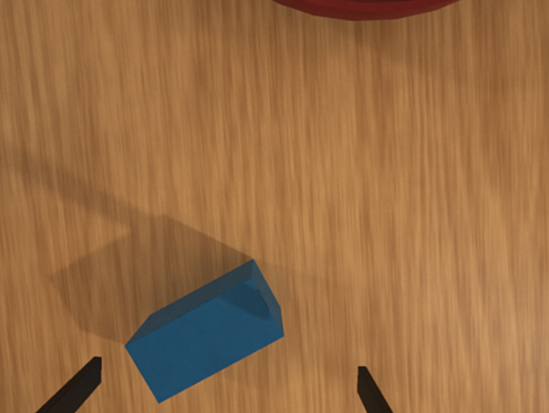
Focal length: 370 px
Which sits further from the lens, the block @ (206, 331) or point (129, 211)? Format: JSON
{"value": "point (129, 211)"}
Which is at less depth: point (178, 176) or point (249, 298)? Format: JSON
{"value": "point (249, 298)"}
Depth reading at point (379, 213), in centimetres? Format: JSON
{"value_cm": 19.6}
Please tell me the depth of point (102, 147) as seen from the camera. [centimetres] Format: JSON
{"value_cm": 18.9}
Measure the straight-line distance from point (526, 322) to the block @ (206, 331). [centimetres] Format: JSON
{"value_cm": 17.1}
What distance is point (526, 322) from the camera at, in centimetres? Format: JSON
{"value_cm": 20.3}
Quick one: depth of point (135, 276), in centimetres? Format: JSON
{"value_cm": 19.5}
